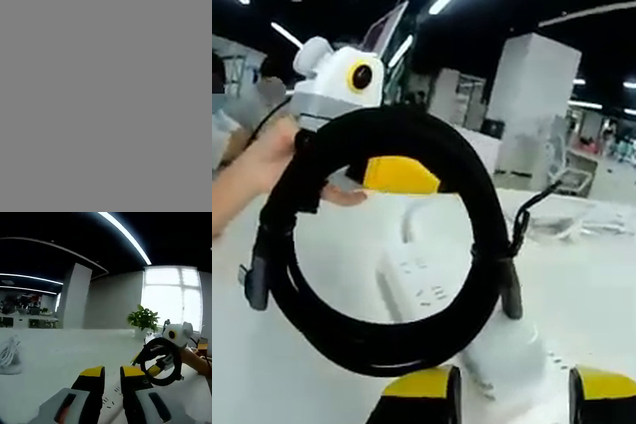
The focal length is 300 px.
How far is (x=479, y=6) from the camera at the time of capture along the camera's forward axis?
145.67 inches

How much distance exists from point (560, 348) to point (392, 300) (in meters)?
0.151

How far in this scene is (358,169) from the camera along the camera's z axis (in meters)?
0.198

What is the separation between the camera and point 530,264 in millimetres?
353

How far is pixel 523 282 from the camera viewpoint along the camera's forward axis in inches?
12.08

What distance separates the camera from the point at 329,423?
13.8 centimetres

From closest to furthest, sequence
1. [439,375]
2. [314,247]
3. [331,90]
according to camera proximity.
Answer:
[439,375] < [331,90] < [314,247]

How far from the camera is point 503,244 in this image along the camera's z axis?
0.097 metres

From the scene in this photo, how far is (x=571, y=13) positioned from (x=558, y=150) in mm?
1939

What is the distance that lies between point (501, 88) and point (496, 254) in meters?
4.937

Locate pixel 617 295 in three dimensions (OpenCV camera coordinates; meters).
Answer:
(0.222, 0.098, 0.290)

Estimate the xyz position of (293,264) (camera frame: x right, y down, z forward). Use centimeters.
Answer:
(-5.2, 1.8, 10.8)

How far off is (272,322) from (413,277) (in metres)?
0.129

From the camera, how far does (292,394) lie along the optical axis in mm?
152

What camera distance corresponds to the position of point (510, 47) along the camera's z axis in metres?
4.307

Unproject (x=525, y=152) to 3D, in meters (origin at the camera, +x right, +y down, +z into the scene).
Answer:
(1.488, -0.917, 4.264)

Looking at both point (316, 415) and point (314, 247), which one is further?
point (314, 247)

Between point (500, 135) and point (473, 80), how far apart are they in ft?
4.865

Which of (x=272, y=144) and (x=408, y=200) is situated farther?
(x=408, y=200)

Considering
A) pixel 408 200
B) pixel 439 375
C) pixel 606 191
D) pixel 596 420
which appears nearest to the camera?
pixel 596 420

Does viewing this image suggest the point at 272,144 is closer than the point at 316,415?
No

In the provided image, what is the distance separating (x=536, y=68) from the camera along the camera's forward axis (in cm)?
396.7
